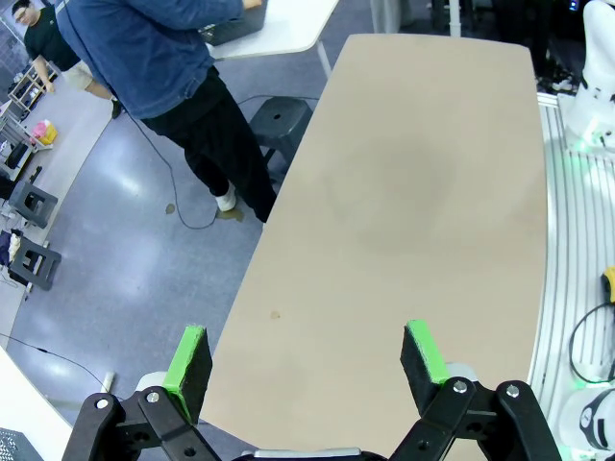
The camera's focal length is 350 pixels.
How far from the camera would you say pixel 100,202 is? Reply in plain English.
It's about 250.3 centimeters away.

So how far away from us is pixel 341,60 in this picture? Reply in plain English.
Close to 99.0 centimeters.

How far do you reckon pixel 100,202 is from pixel 273,232? Reply in plain English.
Just about 237.8 centimeters.

I want to know how far pixel 240,375 is from the camera. Reply in plain English.
Estimated at 64.8 centimeters.

Roughly how far is pixel 36,97 from pixel 15,316 in the actual scene? Reply in plain English.
~375.6 centimeters

Which is more close to camera, pixel 36,97 or pixel 256,314? Reply in plain English.
Pixel 256,314, it seems.

quick q: pixel 15,316 farther from cam than pixel 273,232? (yes/no)
yes

